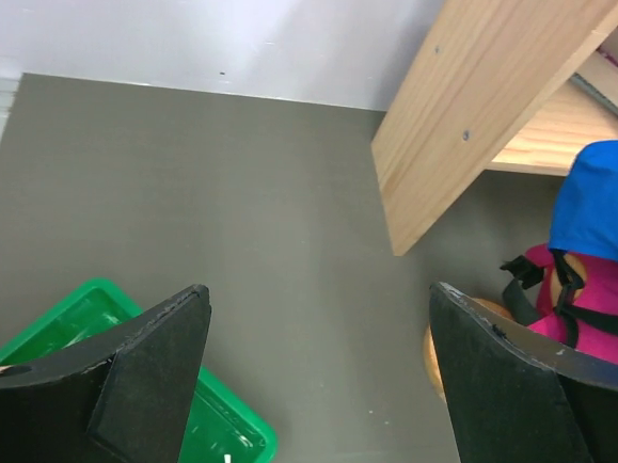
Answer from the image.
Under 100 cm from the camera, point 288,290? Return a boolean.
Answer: True
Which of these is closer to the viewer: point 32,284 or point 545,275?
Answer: Point 545,275.
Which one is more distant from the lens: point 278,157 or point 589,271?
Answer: Point 278,157.
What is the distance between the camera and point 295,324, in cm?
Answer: About 49.9 cm.
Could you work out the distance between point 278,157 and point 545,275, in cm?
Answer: About 38.9 cm.
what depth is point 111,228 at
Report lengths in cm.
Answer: About 50.7 cm.
